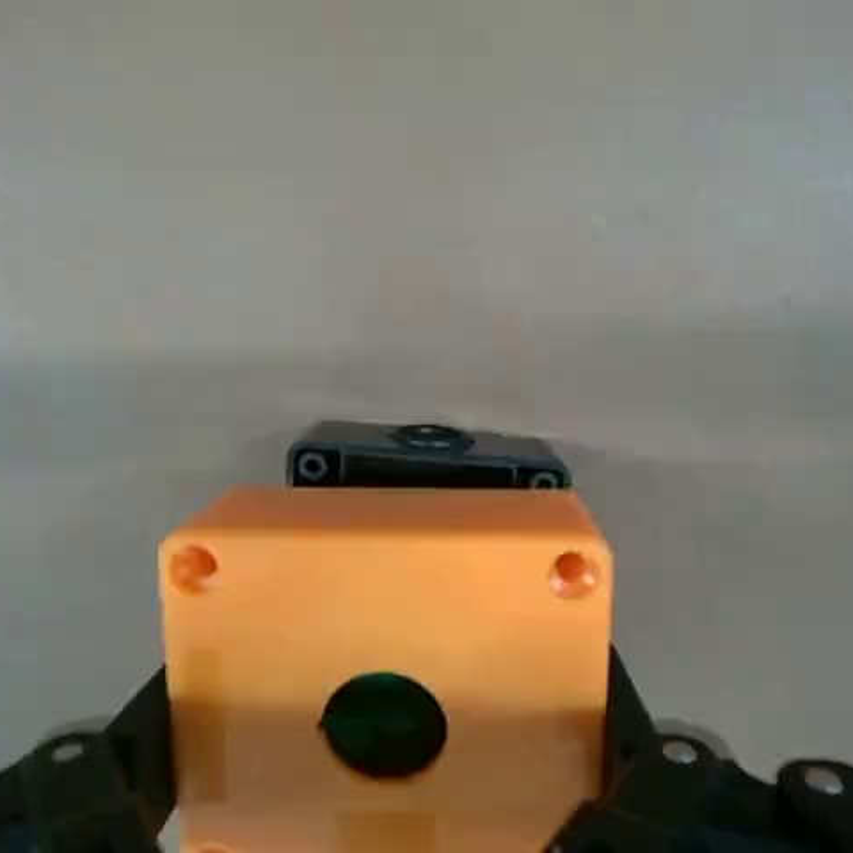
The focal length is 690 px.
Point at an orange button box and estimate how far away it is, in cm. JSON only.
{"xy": [381, 585], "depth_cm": 11.3}
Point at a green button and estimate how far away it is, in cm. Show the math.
Position in the image: (381, 725)
Edge pixels: (342, 684), (425, 767)
Span in pixels = √((425 - 342)² + (767 - 684)²) = 117 px
Actual span ≈ 2.0 cm
Depth = focal length · actual span / span in pixels = 690 · 2.0 / 117 = 11.8 cm
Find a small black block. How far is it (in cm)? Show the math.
Position in the image: (427, 461)
Edge pixels: (288, 453), (558, 459)
Span in pixels = √((558 - 288)² + (459 - 453)²) = 270 px
Actual span ≈ 6.6 cm
Depth = focal length · actual span / span in pixels = 690 · 6.6 / 270 = 16.9 cm
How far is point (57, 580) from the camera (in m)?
0.207
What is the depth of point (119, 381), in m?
0.196
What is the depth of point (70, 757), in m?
0.097
